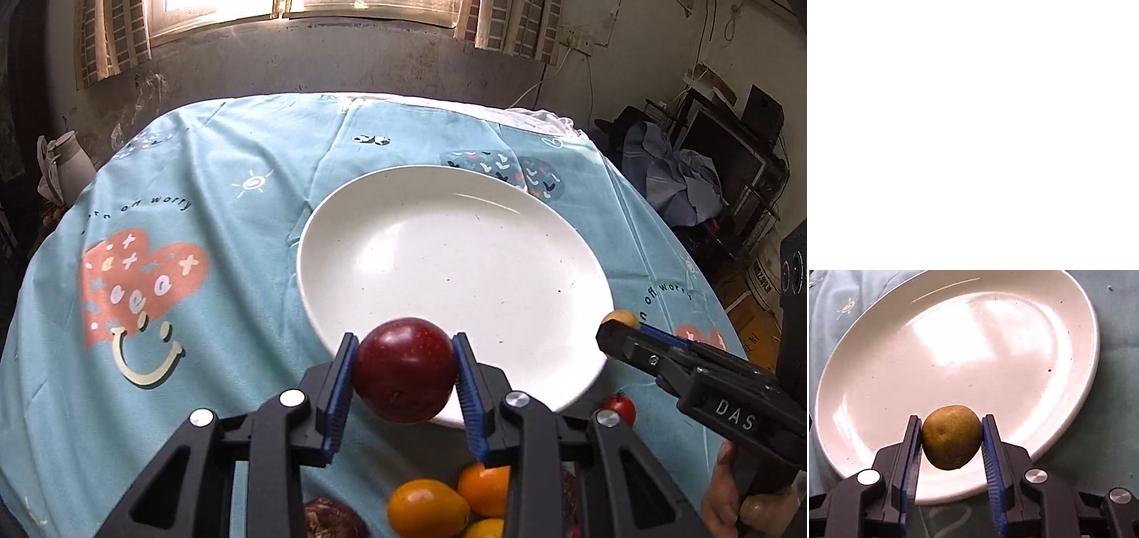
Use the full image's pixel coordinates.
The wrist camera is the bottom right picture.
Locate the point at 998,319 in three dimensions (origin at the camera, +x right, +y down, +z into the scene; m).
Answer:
(0.023, -0.076, 0.247)

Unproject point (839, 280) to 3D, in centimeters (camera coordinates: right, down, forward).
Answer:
(-26.1, -23.1, 45.8)

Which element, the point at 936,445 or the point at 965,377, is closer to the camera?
the point at 936,445

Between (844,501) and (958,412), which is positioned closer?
(844,501)

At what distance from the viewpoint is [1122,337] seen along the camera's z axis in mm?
184

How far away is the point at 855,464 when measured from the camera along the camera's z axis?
195mm

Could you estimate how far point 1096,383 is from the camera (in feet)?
0.59

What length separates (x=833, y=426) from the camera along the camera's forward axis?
0.23 meters

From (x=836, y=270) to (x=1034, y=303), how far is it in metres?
0.48

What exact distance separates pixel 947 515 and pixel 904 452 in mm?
101

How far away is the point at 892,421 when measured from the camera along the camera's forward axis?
0.757ft

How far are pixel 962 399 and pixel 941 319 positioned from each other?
0.345 ft

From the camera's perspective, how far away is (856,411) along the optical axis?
0.816 ft

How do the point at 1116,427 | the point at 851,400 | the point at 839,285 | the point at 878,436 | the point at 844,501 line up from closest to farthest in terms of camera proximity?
1. the point at 844,501
2. the point at 1116,427
3. the point at 878,436
4. the point at 851,400
5. the point at 839,285

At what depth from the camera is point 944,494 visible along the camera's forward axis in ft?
0.49

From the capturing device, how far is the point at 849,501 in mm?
66

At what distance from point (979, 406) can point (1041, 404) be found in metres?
0.05
